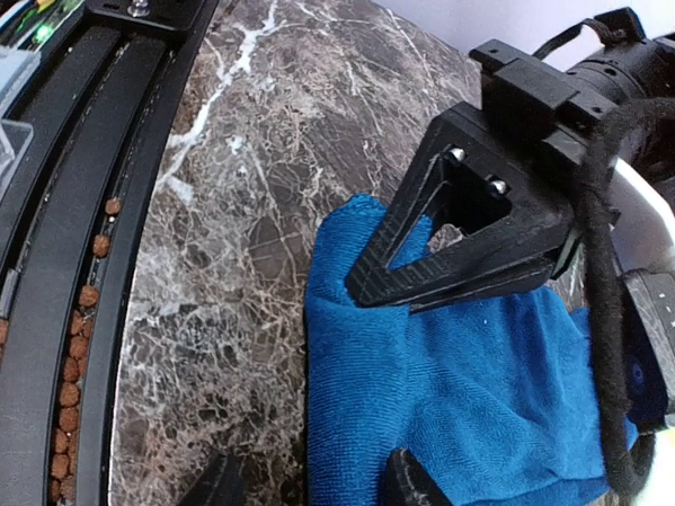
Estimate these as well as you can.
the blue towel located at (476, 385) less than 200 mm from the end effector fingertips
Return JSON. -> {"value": true}
